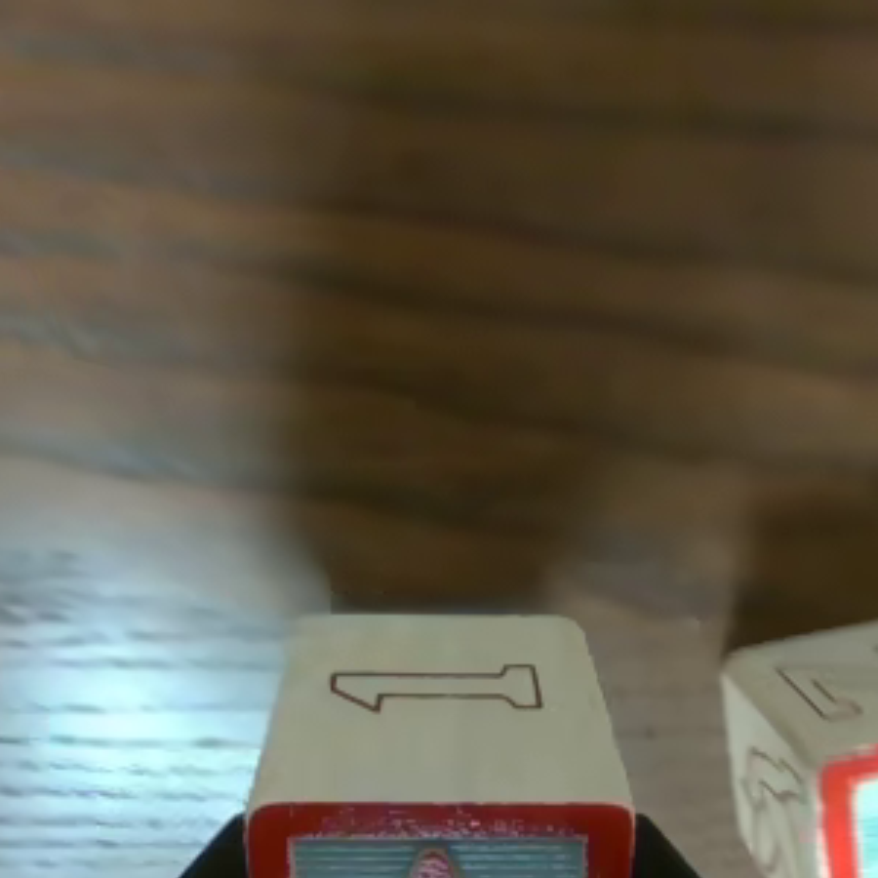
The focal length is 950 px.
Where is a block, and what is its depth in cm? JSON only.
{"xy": [440, 803], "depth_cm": 7.1}
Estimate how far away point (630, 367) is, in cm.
12.1
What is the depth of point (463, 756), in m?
0.076
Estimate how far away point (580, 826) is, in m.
0.072
